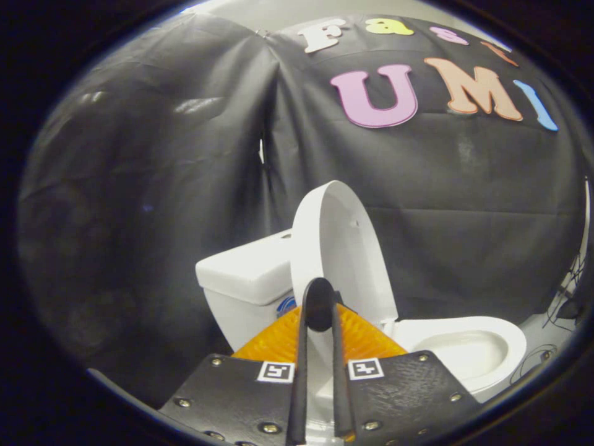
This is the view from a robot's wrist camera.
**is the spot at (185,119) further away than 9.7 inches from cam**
yep

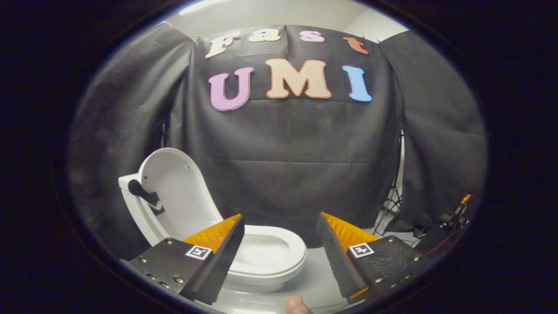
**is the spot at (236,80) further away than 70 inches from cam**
nope

